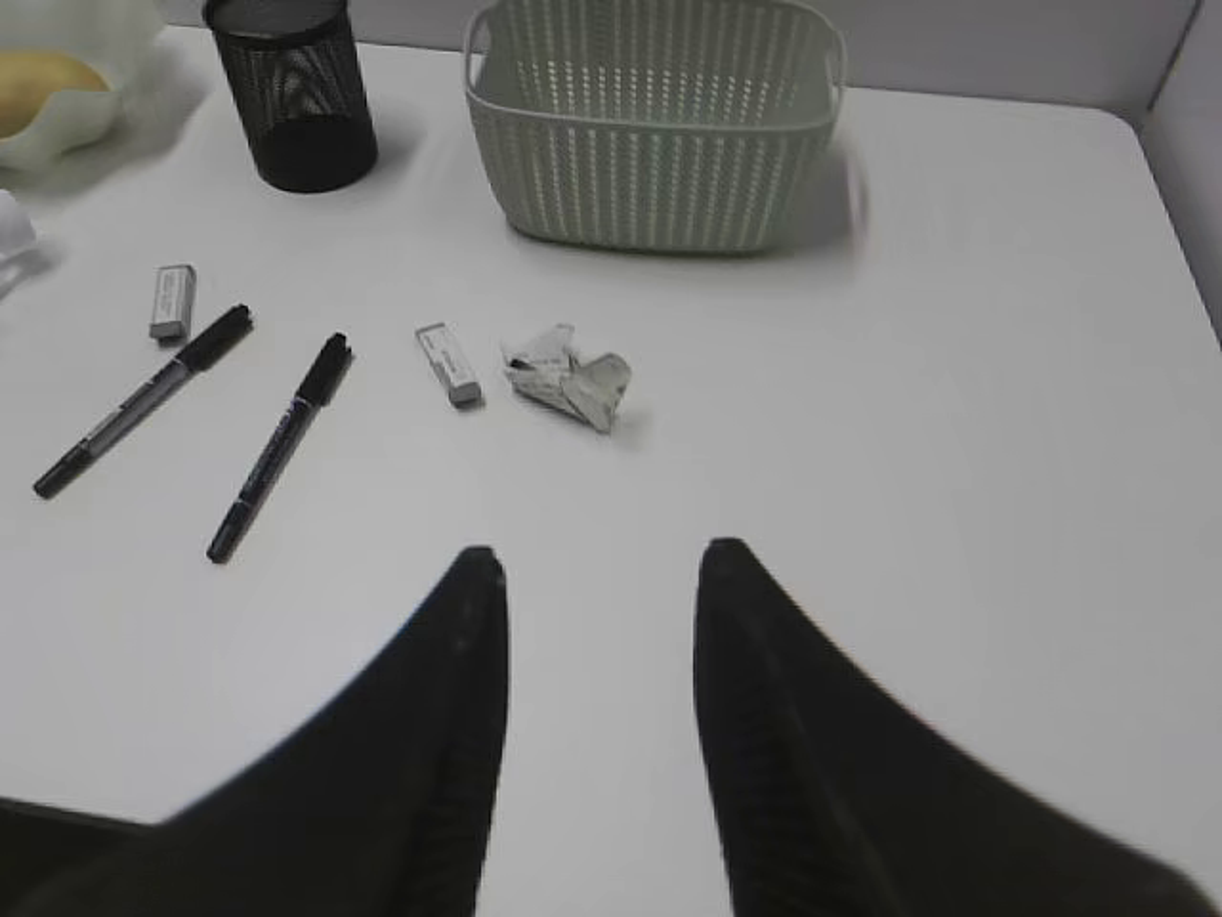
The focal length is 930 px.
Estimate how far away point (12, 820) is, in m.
0.346
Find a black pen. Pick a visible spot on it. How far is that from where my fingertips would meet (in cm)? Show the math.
Where the fingertips would meet: pixel (605, 620), depth ≈ 12.1 cm
Black pen: pixel (201, 354), depth ≈ 48.2 cm
Forward = object depth − fingertip depth = 48.2 − 12.1 = 36.1 cm
Right of the fingertips ≈ -21.0 cm
Down from the fingertips ≈ -6.1 cm
Distance = √(forward² + right² + down²) = √(36.1² + (-21.0)² + (-6.1)²) = 42.2 cm
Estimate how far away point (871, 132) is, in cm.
63.8
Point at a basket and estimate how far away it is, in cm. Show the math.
Location: (638, 167)
Edge pixels: (474, 126), (833, 126)
Size in the image = 833 − 474 = 359 px
True size ≈ 18.9 cm
Distance from the camera = focal length × true size ÷ size in the image = 930 × 18.9 ÷ 359 = 49.0 cm
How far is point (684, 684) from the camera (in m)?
0.379
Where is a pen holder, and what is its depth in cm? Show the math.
Location: (287, 48)
Edge pixels: (236, 102), (359, 76)
Size in the image = √((359 − 236)² + (102 − 76)²) = 126 px
True size ≈ 7.3 cm
Distance from the camera = focal length × true size ÷ size in the image = 930 × 7.3 ÷ 126 = 53.9 cm
